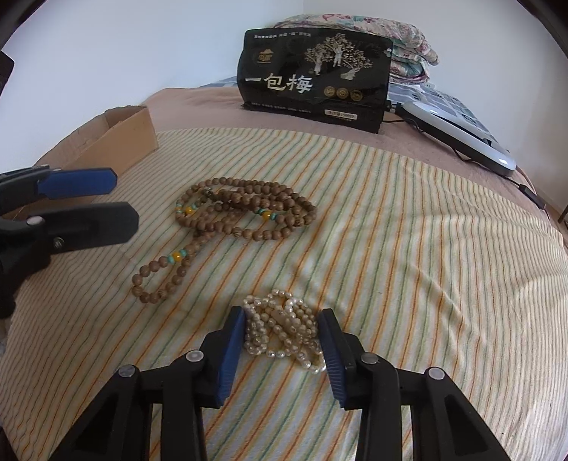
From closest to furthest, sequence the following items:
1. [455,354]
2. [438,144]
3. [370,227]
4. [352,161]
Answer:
[455,354] → [370,227] → [352,161] → [438,144]

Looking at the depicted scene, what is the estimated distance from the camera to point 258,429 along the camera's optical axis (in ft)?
0.251

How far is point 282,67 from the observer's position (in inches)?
11.48

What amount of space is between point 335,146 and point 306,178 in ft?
0.240

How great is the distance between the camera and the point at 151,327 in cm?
11.0

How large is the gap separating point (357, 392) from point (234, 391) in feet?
0.206

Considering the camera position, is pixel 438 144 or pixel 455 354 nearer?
pixel 455 354

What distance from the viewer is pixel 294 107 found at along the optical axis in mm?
320

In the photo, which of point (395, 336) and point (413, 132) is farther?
point (413, 132)

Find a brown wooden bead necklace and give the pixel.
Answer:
(237, 216)

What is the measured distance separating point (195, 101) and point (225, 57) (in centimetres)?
48.5

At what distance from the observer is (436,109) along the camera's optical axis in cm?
39.1

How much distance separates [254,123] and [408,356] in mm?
322

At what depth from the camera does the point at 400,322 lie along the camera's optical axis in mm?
111

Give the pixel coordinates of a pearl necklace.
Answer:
(284, 332)

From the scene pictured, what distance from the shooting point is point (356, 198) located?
180 mm

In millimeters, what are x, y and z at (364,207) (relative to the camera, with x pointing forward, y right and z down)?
(173, 63, -19)

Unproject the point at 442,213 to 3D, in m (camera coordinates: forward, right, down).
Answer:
(0.169, 0.139, -0.019)

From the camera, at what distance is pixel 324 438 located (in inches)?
2.88
